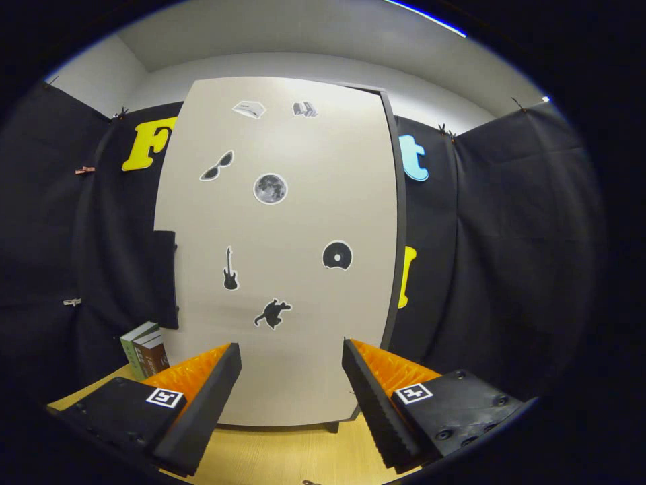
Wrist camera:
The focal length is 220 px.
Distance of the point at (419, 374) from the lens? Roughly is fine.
Roughly 8cm from the viewpoint.

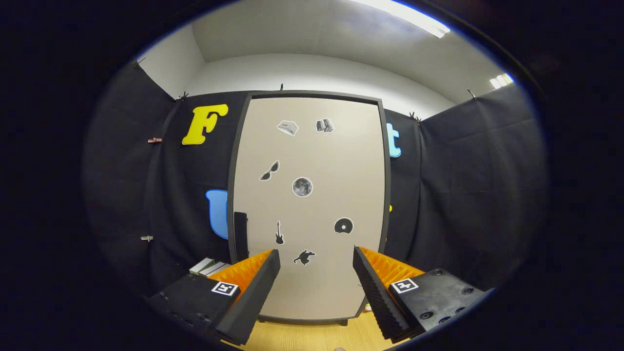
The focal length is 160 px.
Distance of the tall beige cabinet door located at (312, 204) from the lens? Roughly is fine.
Roughly 31cm from the viewpoint.

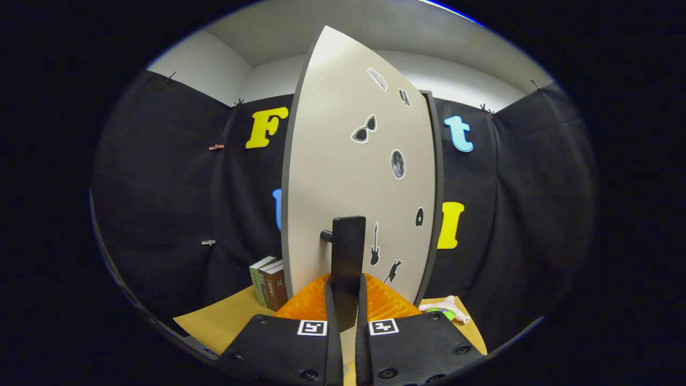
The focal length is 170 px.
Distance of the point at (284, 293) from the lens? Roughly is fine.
Roughly 49cm from the viewpoint.

